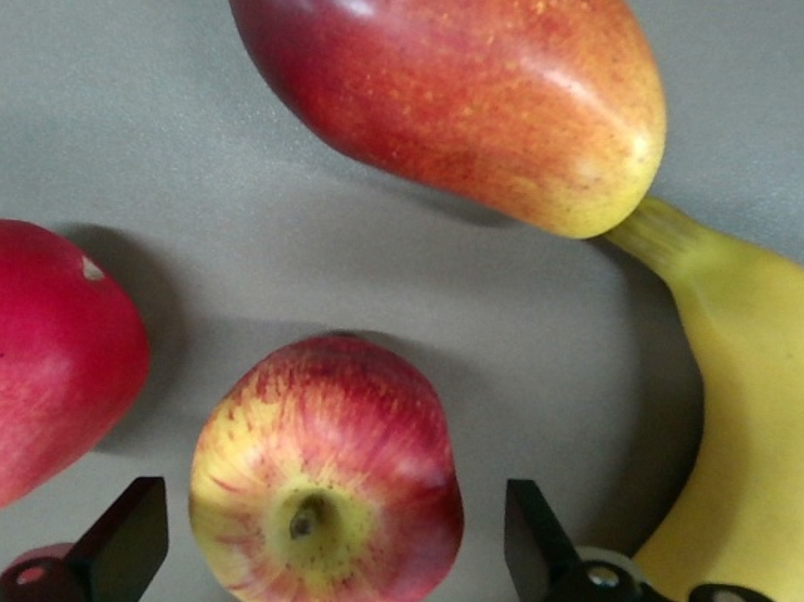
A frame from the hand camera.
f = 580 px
Looking at the image, does the uniformly red fruit at (3, 361) sit to the right of the end effector? No.
I'd like the distance from the camera to the apple at (326, 503). Reply in plain English. I'd estimate 13.8 centimeters.
Self-check: in my camera frame, up or down to aim at the apple at (326, 503)? Reply in plain English. The gripper should go up.
In the wrist camera, up or down from the end effector centerline, how far is the uniformly red fruit at (3, 361)? Reply in plain English. About 4.9 centimeters up.
